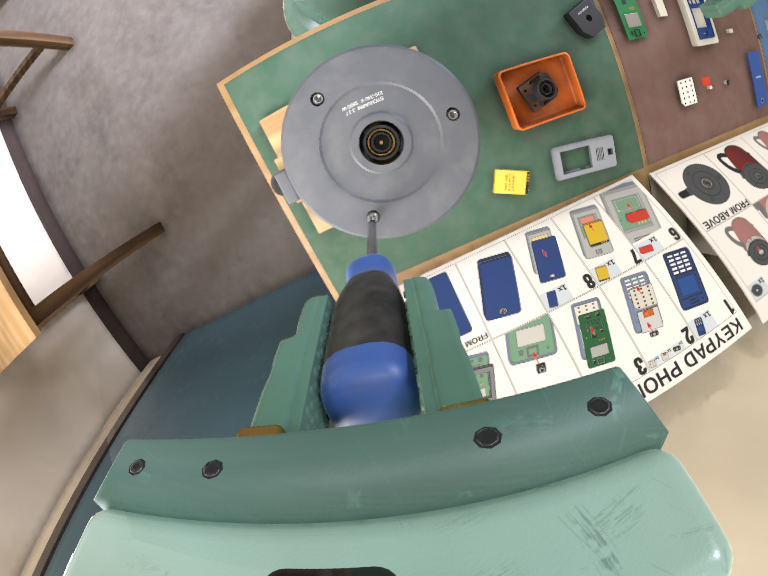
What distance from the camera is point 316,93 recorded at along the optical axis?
251 millimetres

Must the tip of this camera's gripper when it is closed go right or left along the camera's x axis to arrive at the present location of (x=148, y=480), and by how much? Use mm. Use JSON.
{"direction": "left", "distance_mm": 42}

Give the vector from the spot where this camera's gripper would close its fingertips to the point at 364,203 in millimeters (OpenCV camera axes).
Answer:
(-10, -75, 137)

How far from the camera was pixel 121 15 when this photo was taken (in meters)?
0.897

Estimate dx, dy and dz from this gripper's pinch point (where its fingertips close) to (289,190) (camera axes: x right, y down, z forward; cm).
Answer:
(-7.0, -8.6, 13.0)

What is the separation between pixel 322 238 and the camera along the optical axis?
0.517m

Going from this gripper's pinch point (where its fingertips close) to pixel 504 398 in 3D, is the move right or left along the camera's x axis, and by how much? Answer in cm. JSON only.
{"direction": "right", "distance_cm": 2.7}

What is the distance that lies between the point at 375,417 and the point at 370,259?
91mm

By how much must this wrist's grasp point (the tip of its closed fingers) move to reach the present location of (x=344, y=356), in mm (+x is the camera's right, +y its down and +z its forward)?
(-6, 12, -47)

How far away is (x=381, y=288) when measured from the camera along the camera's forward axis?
14.1cm

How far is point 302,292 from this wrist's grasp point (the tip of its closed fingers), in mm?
1132

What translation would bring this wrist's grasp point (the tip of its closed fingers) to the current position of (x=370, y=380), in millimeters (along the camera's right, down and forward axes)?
(2, 17, -54)

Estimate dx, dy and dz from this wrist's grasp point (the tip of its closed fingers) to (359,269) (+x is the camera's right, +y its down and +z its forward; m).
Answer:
(-0.006, -0.017, 0.018)

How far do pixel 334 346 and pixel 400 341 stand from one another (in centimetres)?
2.0

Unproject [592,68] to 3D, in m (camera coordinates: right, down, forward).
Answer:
(0.304, -0.320, 0.415)

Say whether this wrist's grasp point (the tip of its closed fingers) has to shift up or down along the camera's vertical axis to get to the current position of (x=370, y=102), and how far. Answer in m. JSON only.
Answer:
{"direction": "up", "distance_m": 0.148}

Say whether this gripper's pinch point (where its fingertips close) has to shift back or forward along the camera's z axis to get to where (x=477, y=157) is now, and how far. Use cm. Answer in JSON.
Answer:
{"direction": "forward", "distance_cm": 12.4}

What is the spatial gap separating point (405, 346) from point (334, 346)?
2.2 cm

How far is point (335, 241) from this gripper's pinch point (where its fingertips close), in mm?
380

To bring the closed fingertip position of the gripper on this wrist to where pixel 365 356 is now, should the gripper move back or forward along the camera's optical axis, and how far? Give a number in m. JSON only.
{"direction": "back", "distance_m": 0.050}
